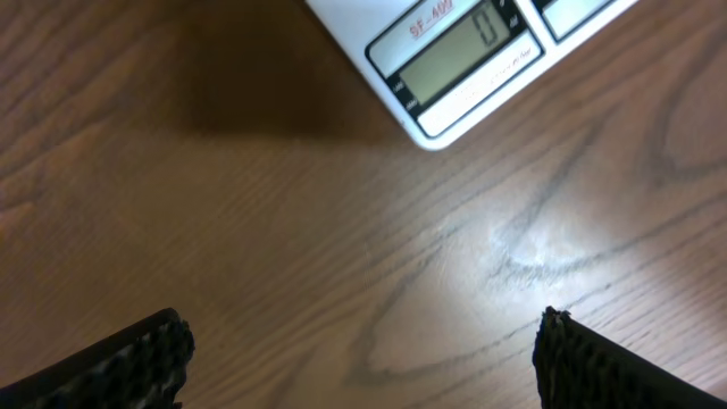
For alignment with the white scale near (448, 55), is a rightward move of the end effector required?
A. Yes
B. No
A
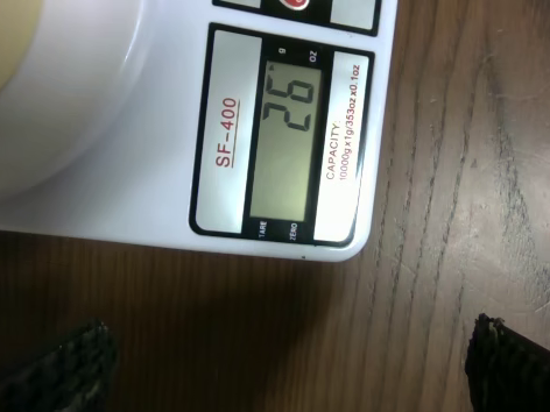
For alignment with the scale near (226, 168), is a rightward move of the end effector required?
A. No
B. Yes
A
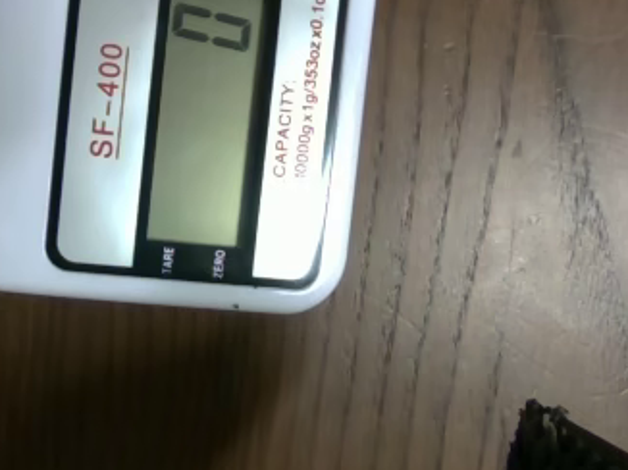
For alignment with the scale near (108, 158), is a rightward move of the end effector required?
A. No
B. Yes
A
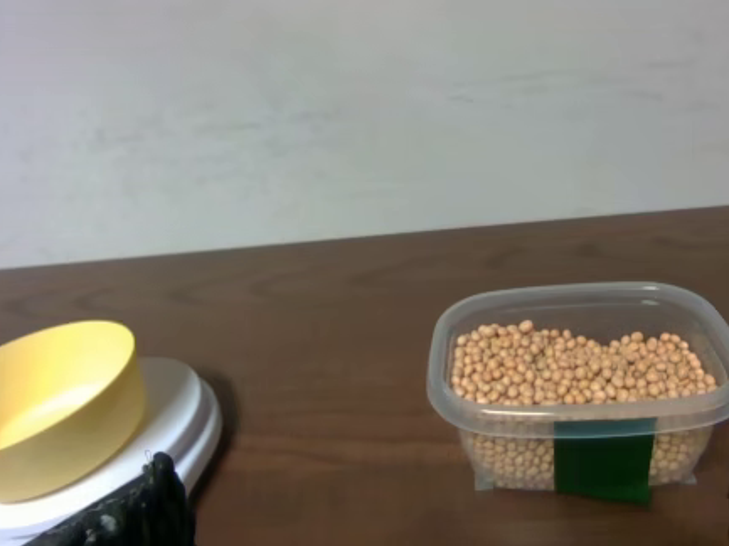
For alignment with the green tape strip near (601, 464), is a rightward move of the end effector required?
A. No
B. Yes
B
